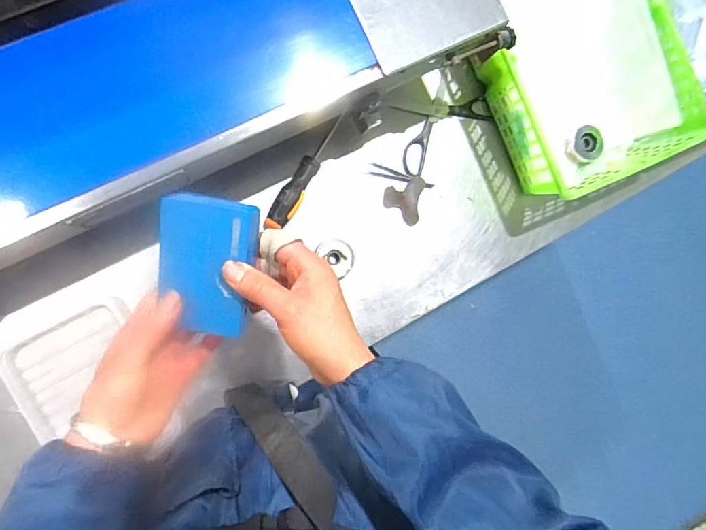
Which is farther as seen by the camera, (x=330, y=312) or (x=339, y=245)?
(x=339, y=245)

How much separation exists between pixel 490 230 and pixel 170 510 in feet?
1.56

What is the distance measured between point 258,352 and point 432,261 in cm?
24.1

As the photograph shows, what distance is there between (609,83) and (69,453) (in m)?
0.73

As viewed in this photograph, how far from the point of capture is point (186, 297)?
36.6 centimetres

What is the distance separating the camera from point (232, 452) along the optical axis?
0.41 metres

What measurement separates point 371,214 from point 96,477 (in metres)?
0.41

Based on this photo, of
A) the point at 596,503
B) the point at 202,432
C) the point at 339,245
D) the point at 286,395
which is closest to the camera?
the point at 202,432

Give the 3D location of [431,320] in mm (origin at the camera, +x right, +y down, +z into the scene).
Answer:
(217, 154, 1346)

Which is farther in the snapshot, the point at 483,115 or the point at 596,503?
the point at 596,503

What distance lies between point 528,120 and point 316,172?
0.840ft

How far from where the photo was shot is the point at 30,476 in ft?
1.01

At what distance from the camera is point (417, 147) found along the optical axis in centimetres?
61.7

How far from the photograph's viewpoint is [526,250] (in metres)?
0.64

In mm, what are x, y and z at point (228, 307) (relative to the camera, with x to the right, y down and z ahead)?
(-97, 33, 369)

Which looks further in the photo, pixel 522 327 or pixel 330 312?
pixel 522 327

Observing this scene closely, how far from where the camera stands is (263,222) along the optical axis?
0.56 m

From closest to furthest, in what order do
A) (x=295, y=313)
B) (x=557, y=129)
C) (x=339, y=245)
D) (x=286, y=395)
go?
(x=295, y=313) → (x=286, y=395) → (x=339, y=245) → (x=557, y=129)

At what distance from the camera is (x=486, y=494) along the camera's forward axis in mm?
331

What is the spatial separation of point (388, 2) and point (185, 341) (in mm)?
376

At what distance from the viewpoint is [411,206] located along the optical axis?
1.995 ft

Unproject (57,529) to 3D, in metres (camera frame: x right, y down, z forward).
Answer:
(-0.184, 0.164, 0.294)

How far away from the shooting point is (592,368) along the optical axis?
4.336 ft
